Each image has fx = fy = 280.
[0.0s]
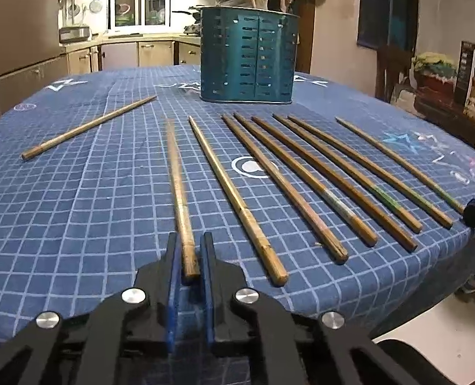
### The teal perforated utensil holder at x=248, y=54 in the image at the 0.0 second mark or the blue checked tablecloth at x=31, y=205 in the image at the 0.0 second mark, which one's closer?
the blue checked tablecloth

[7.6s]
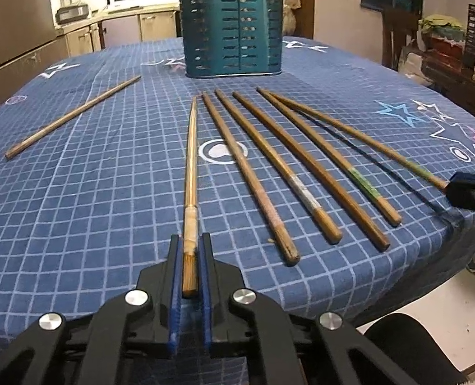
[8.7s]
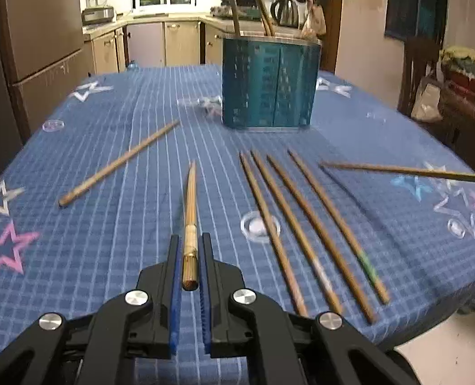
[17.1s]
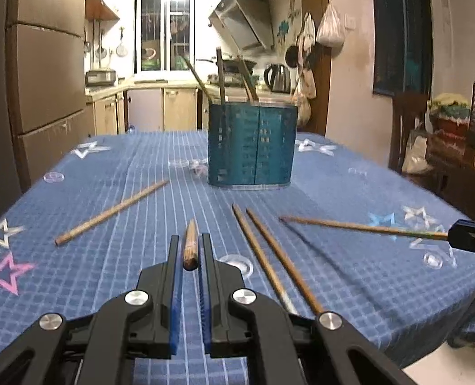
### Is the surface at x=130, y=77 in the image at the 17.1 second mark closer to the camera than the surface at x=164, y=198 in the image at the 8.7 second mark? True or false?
false

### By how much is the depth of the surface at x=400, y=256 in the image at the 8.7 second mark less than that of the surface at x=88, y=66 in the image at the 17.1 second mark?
245 cm

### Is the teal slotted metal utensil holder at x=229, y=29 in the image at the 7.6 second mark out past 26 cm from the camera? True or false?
true

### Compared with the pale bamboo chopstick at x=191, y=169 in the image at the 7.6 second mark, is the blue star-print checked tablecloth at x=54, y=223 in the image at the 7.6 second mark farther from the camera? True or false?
false

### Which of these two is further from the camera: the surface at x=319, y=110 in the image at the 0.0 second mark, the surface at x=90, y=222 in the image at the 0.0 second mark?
the surface at x=319, y=110 in the image at the 0.0 second mark

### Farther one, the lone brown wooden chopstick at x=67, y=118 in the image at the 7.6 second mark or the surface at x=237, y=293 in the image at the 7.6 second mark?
the lone brown wooden chopstick at x=67, y=118 in the image at the 7.6 second mark

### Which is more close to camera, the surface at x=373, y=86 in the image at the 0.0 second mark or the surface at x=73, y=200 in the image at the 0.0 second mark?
the surface at x=73, y=200 in the image at the 0.0 second mark

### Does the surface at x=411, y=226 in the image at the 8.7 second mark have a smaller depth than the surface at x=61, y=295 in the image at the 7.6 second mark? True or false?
false

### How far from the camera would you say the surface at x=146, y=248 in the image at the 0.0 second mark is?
around 13 cm

